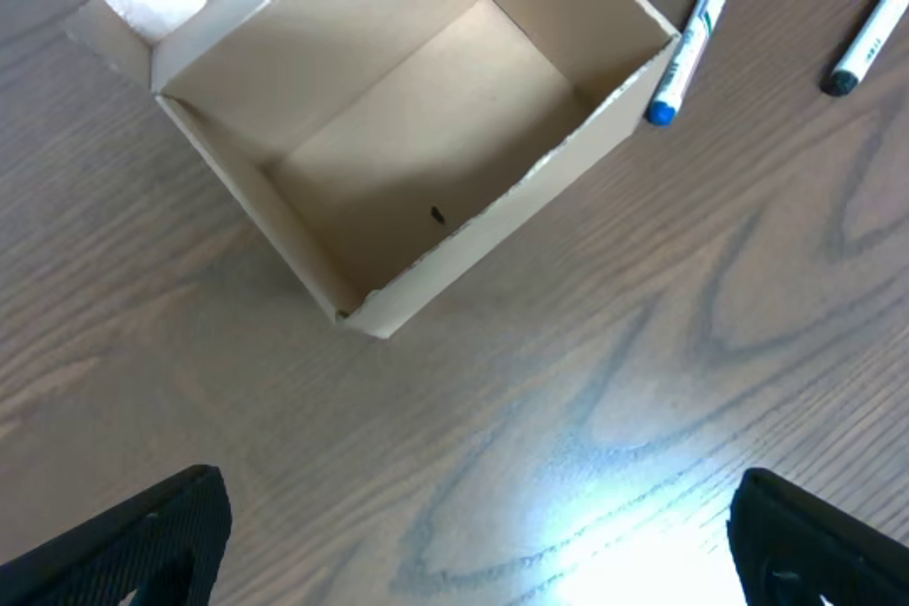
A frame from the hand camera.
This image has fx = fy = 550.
**Question:** Which ways, and how much each, should the gripper shift so its fingertips land on the black-capped white marker at x=842, y=83?
**Answer:** Move the gripper 21.6 cm to the right, 4.9 cm up and 27.1 cm forward.

**Question:** Need the left-right offset of the blue-capped white marker at x=677, y=78 wrt the fingertips.
**Answer:** I'd say 11.9 cm to the right.

**Question:** What is the depth value of the blue-capped white marker at x=677, y=78?
**Answer:** That's 31.6 cm.

